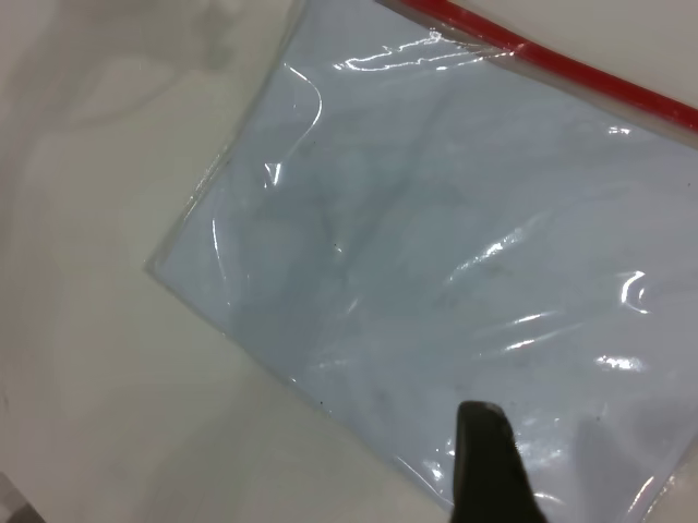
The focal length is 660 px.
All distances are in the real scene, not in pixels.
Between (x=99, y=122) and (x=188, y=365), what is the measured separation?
7.51 inches

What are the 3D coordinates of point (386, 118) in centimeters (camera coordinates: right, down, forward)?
(2.4, -8.4, 37.2)

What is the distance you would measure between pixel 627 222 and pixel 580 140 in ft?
0.159

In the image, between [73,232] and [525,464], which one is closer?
[525,464]

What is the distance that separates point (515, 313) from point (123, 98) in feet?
0.999

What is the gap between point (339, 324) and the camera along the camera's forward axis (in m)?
0.362

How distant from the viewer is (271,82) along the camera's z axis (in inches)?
15.97

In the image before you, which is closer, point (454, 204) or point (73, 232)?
point (454, 204)

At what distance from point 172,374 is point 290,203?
4.94 inches

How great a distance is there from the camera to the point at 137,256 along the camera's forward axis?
1.414 feet

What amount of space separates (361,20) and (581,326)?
21.3 centimetres

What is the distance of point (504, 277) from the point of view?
1.099 ft

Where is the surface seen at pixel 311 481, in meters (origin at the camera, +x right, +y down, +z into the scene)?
(-0.017, 0.113, 0.352)

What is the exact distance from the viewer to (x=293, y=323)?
373 mm

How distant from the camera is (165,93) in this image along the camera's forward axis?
447 mm

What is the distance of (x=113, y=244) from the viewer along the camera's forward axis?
0.440 metres

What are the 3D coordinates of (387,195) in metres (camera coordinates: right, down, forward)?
(0.025, -0.039, 0.364)

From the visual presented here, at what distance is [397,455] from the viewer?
337 millimetres

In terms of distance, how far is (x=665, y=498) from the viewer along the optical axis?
29.0 cm

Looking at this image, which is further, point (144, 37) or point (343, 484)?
point (144, 37)

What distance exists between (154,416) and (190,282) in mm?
83
